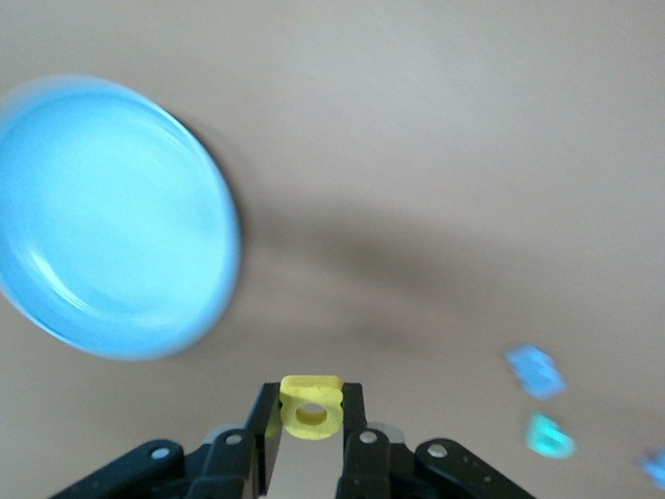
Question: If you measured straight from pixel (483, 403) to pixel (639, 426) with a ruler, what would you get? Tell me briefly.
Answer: They're about 11.7 cm apart.

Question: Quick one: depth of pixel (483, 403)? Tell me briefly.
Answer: Maybe 31.3 cm.

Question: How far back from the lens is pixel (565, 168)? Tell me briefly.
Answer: Approximately 26.6 cm.

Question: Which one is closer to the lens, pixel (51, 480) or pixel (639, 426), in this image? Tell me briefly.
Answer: Should be pixel (639, 426).

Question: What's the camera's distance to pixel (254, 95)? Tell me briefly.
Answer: It's about 27.7 cm away.

